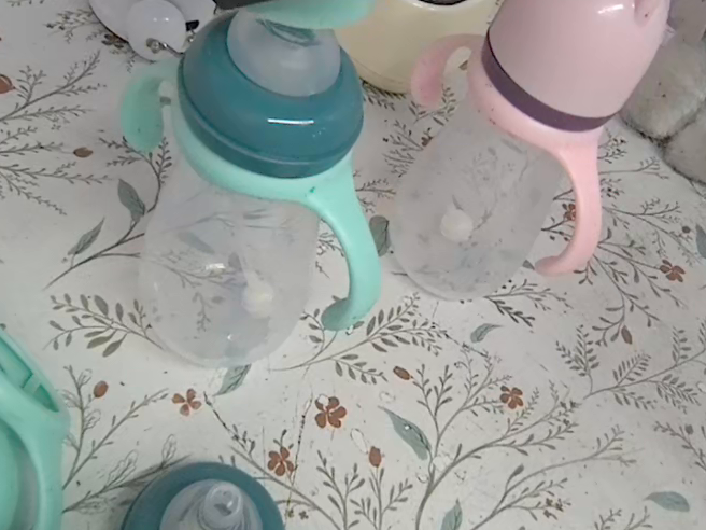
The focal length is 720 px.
What's the camera's distance to the point at [510, 348]? Use inches. Round it. 16 inches.
How far is the point at [174, 305] from where the picture was taken? Use inches. Round it. 12 inches.
The point at [481, 74] or the point at [276, 184], which one's closer? The point at [276, 184].
How far into the scene is the point at [426, 320], counting from the camera? Use inches. Round it. 15 inches.
Tell me which of the point at [110, 434] and the point at [565, 400] sits nearer to the lens. The point at [110, 434].
